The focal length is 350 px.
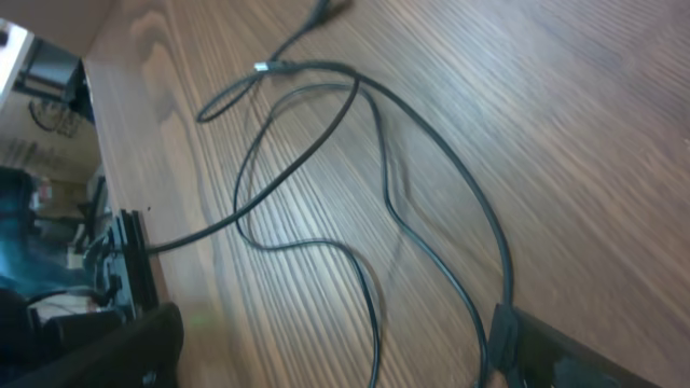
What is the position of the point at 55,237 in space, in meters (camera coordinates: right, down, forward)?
(-1.786, 0.278, 2.161)

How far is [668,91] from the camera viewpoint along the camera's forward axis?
0.154 meters

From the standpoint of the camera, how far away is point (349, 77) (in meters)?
0.261

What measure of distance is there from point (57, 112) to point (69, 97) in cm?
35.2

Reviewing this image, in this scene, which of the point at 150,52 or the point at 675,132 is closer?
the point at 675,132

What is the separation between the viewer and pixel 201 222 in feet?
1.124

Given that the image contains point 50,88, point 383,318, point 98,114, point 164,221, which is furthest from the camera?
point 50,88

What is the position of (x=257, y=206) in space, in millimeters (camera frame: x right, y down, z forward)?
(-72, 11, 299)

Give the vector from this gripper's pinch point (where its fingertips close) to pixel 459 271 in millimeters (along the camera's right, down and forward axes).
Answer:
(66, 9, 100)

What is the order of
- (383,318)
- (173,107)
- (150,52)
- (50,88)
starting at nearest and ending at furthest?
(383,318) < (173,107) < (150,52) < (50,88)

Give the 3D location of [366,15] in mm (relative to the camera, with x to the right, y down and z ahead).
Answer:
(18, -133, 261)

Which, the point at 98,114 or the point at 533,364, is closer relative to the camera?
the point at 533,364

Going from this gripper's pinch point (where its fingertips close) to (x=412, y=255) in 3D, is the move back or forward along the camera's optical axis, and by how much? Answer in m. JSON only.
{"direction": "forward", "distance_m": 0.117}

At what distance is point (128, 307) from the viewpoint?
1.132ft

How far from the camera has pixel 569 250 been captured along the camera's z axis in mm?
166

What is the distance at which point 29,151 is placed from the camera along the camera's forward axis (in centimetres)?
214.6

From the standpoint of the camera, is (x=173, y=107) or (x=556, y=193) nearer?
(x=556, y=193)

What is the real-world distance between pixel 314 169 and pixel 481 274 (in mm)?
139

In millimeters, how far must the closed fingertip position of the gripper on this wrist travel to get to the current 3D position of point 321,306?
157

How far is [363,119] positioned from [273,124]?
92 mm

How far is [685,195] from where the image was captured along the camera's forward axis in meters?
0.146

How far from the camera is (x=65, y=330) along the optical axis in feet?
0.977

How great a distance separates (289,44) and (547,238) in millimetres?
251

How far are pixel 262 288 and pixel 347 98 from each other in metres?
0.163

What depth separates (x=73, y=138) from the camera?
2.207 metres

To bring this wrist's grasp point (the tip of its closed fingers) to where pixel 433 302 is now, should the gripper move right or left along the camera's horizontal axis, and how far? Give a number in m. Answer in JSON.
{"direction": "right", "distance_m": 0.053}

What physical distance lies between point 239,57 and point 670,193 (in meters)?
0.340
